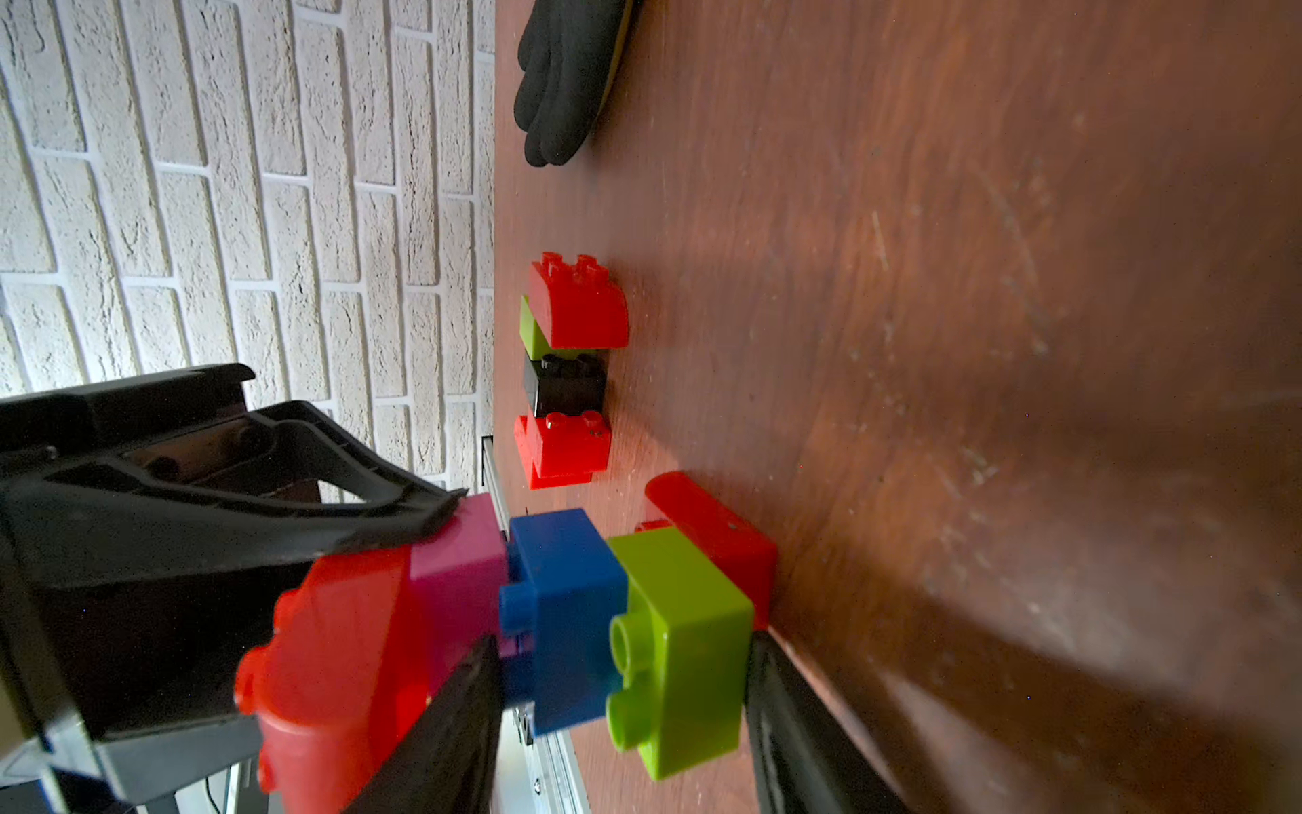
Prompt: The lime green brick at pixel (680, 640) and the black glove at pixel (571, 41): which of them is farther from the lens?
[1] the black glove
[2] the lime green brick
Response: 1

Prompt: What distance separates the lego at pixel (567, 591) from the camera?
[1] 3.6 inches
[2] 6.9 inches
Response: 1

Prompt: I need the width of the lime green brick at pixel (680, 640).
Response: 1.0 inches

